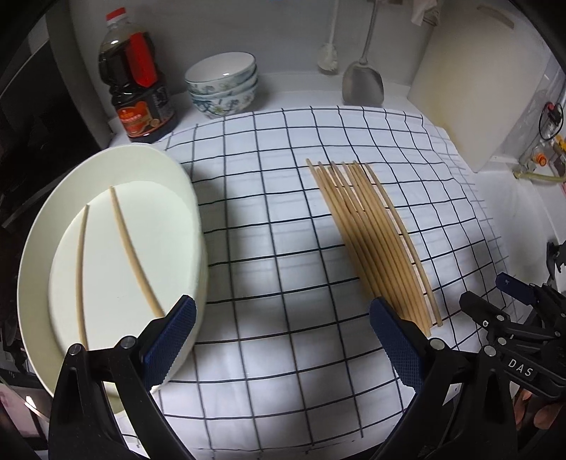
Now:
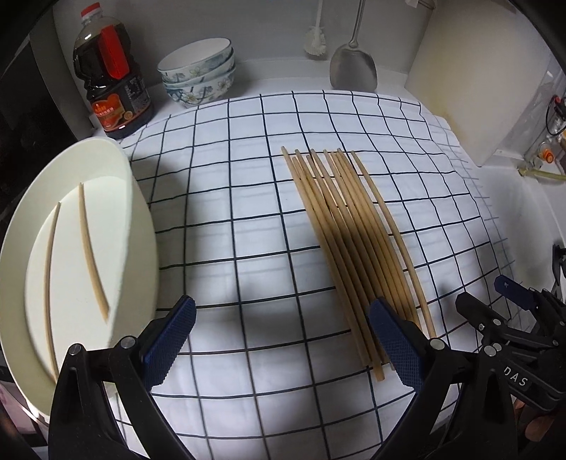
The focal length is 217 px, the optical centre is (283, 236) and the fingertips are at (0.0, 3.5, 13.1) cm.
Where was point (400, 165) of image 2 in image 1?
[406, 175]
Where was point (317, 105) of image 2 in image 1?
[333, 120]
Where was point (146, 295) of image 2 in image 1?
[201, 289]
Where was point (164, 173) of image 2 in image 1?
[199, 179]
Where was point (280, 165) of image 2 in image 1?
[306, 175]
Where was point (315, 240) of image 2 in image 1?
[340, 239]
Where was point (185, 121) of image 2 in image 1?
[213, 131]
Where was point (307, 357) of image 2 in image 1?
[340, 336]
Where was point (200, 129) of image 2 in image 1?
[230, 140]
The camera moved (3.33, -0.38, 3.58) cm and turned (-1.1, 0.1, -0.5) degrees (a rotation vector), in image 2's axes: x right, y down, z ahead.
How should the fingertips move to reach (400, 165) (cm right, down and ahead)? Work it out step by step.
Same point in image 1: (406, 175)
Lens distortion: too large to triangulate
Estimated depth ≈ 24.1 cm
Right of the camera ≈ 15.2 cm
Down from the camera ≈ -9.2 cm
From the fingertips = (right, down, depth) - fingertips = (15.2, -9.2, 24.1) - (0.0, 3.5, 13.1) = (15.2, -12.7, 11.0) cm
Would the fingertips close on that exact spot? no
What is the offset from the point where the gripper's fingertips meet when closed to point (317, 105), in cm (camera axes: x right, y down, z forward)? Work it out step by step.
Same point in image 1: (333, 120)
Lens distortion: too large to triangulate
Estimated depth ≈ 26.8 cm
Right of the camera ≈ 4.9 cm
Down from the camera ≈ -18.8 cm
From the fingertips = (right, down, depth) - fingertips = (4.9, -18.8, 26.8) - (0.0, 3.5, 13.1) = (4.9, -22.3, 13.7) cm
Would the fingertips close on that exact spot? no
